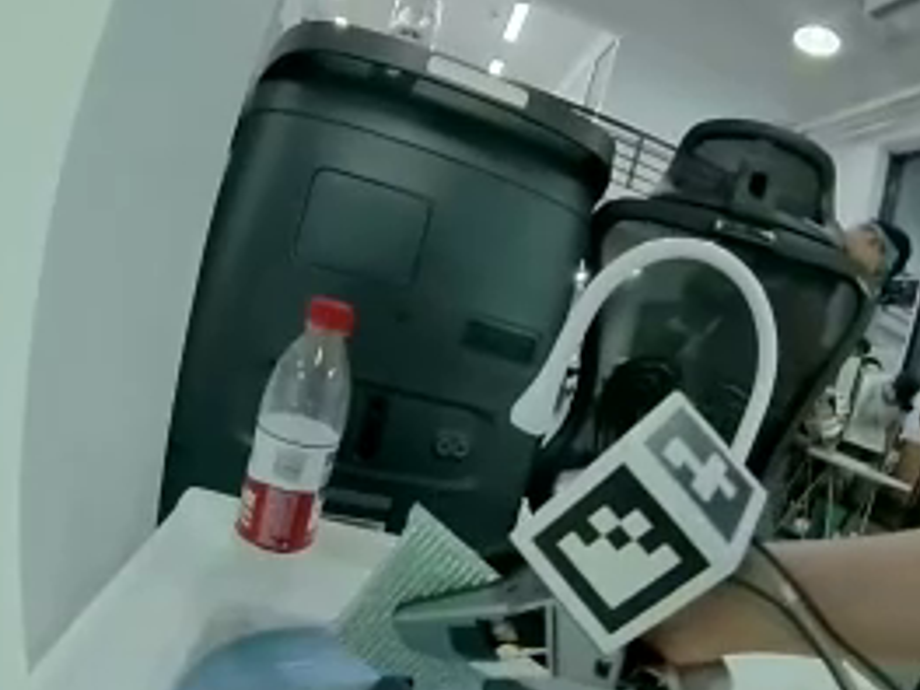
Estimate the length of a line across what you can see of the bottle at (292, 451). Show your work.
Actual size: about 19.2 cm
Opposite edges: (266, 546), (334, 300)
Size in the image = sqrt((334 - 266)^2 + (546 - 300)^2) = 255 px
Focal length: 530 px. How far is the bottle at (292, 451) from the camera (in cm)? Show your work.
Distance from the camera = focal length * actual size / size in the image = 530 * 19.2 / 255 = 39.9 cm
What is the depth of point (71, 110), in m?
0.214
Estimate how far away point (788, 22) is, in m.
4.190
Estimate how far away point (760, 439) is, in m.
0.919
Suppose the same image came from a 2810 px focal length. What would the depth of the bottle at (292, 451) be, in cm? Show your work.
Distance from the camera = focal length * actual size / size in the image = 2810 * 19.2 / 255 = 211.6 cm
